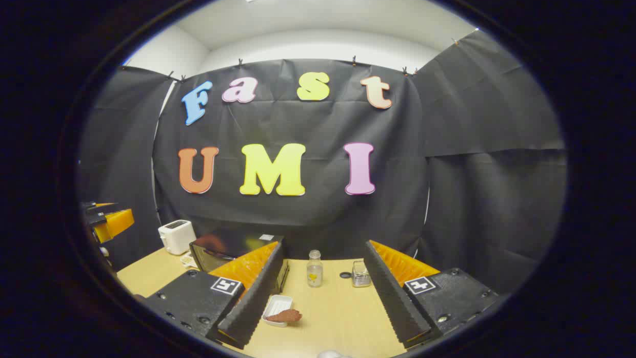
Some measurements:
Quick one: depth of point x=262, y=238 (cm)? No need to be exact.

About 56 centimetres

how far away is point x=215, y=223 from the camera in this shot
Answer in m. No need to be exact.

About 0.75 metres

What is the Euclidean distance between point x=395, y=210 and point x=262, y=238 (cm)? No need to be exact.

About 67 centimetres

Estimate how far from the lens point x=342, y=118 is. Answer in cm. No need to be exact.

About 81 centimetres

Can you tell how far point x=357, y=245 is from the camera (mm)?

About 815 millimetres

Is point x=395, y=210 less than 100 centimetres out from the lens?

Yes

